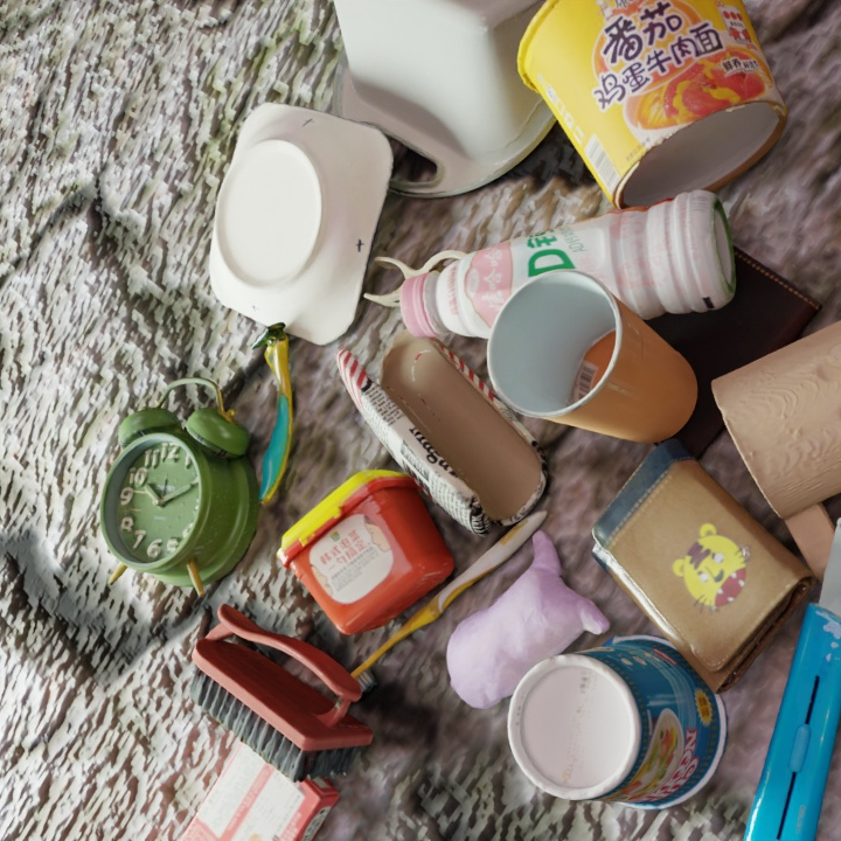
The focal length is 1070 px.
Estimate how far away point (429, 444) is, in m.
0.643
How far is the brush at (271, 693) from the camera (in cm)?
71.0
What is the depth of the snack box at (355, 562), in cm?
68.8
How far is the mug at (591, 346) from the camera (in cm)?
59.0
